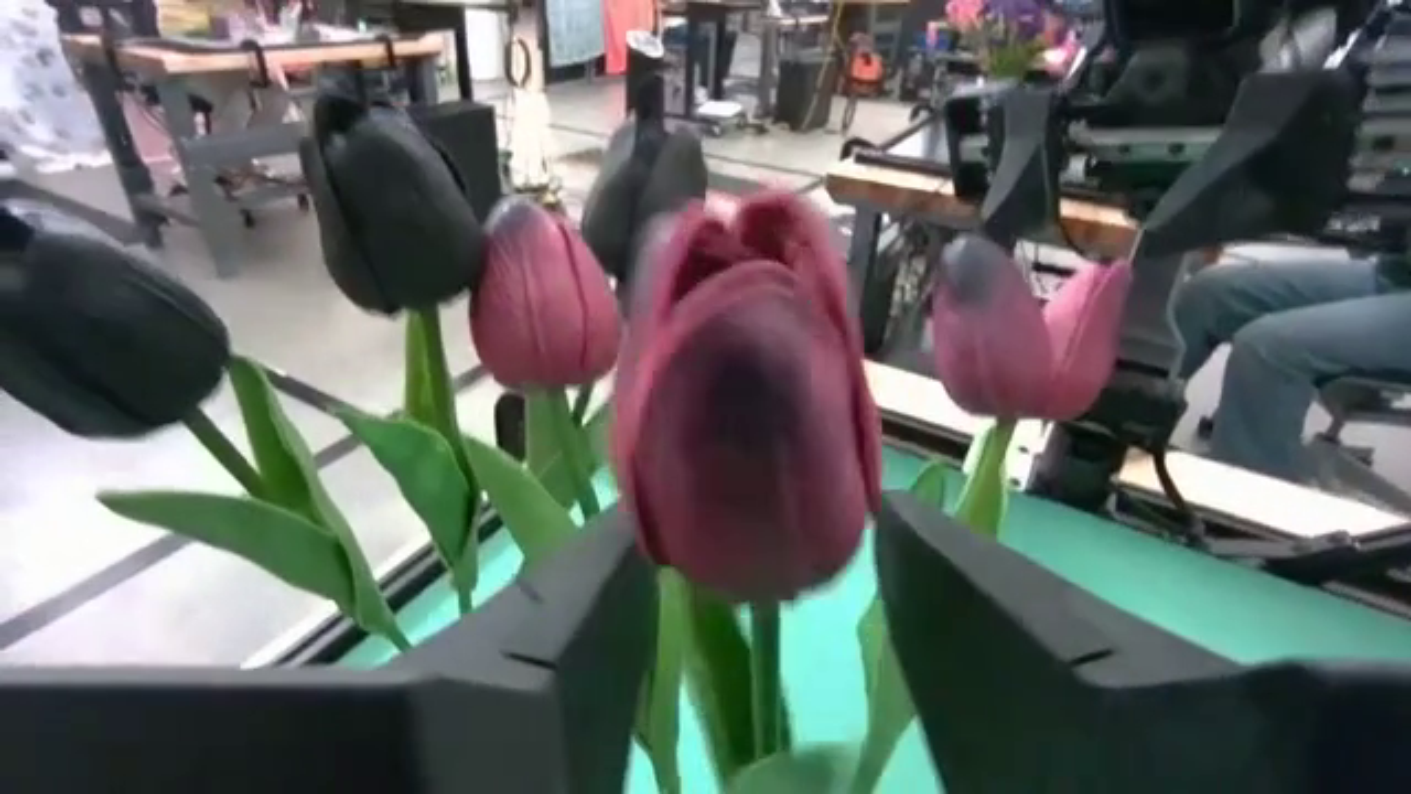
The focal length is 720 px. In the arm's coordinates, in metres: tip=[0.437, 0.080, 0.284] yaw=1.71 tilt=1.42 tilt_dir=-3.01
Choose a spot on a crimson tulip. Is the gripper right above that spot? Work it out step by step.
Crimson tulip: at (746, 420)
Spot straight below the gripper: (775, 527)
Gap right in the picture ~ -0.007 m
Gap up in the picture ~ -0.011 m (measured in the arm's xy plane; from this camera angle, the point appears above the landing spot)
Picture right, in the arm's axes = (cos(yaw), sin(yaw)) = (cos(1.71), sin(1.71)) = (-0.139, 0.990)
Picture up, in the arm's axes = (-sin(yaw), cos(yaw)) = (-0.990, -0.139)
Move = gap right * picture right + gap up * picture up = -0.007 * (-0.139, 0.990) + (-0.011) * (-0.990, -0.139) = (0.012, -0.005) m
Goal = tip + move = (0.437, 0.080) + (0.012, -0.005) = (0.449, 0.075) m
Length of the move = sqrt(0.012**2 + (-0.005)**2) = 0.013 m
Lined up (within 0.02 m)? 0.013 < 0.02, so yes
